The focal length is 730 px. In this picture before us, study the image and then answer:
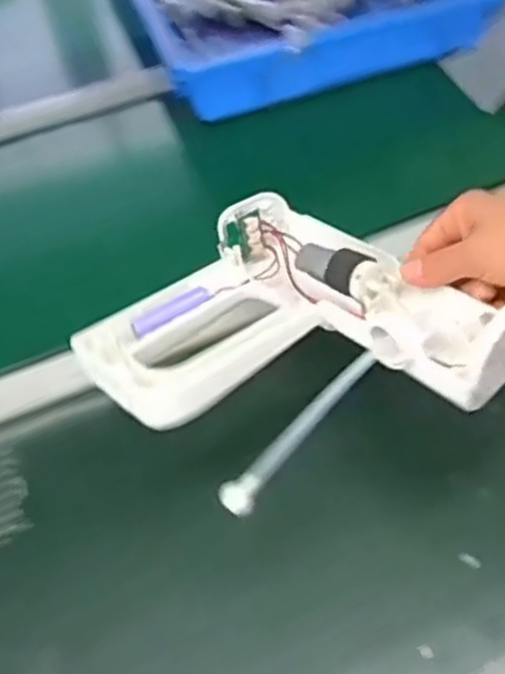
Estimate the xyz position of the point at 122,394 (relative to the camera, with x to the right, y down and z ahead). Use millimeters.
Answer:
(-72, 30, 432)

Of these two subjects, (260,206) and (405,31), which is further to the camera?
(405,31)

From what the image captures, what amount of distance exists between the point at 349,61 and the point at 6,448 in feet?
1.568

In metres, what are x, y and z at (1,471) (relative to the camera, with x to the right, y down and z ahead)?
(-0.170, 0.088, 0.544)

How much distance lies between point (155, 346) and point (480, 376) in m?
0.188

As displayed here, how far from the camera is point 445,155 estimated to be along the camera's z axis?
72.7 centimetres

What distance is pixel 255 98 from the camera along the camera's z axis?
724 millimetres

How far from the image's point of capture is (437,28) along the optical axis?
2.319 feet

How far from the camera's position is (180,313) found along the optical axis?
18.52 inches

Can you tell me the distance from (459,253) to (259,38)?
516 mm

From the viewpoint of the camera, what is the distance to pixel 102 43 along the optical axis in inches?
77.00

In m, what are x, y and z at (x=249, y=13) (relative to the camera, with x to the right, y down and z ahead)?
(-0.006, -0.376, 0.807)

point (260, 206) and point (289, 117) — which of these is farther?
point (289, 117)

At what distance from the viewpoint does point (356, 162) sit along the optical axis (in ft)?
2.486

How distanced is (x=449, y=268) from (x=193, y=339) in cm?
16.0

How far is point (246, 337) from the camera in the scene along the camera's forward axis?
451 millimetres

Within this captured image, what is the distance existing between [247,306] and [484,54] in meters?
0.447

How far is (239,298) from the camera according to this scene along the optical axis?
1.538 ft

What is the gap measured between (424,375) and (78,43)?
72.38 inches

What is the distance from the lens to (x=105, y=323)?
0.462 metres
